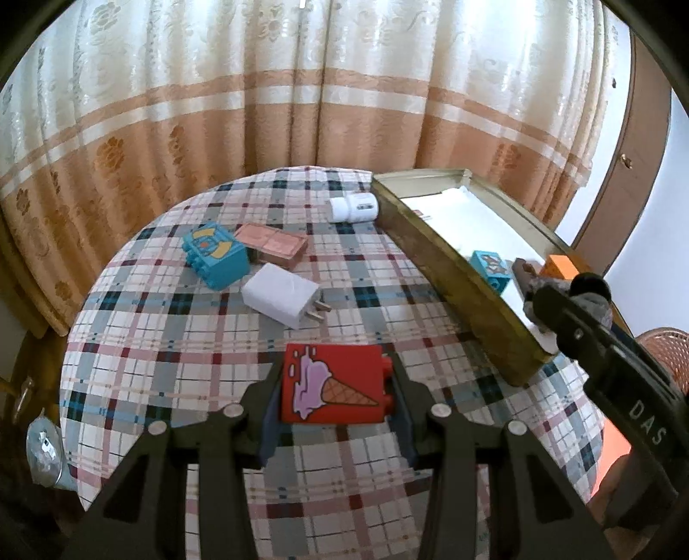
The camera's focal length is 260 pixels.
Input: To help a person at the camera spot the red toy block near <331, 384>, should I tell them it's left or right of the blue block near <216, 255>?
Output: Right.
Input: To guard the white bottle near <355, 206> against a sideways collision with the blue block near <216, 255>, on which side of the white bottle near <355, 206> should a bumper go, right or left?
Output: Left.
Input: Suppose the picture is drawn on a screen starting at its top row. Which shows up first, the white charger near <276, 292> or the white bottle near <355, 206>?
Output: The white bottle.
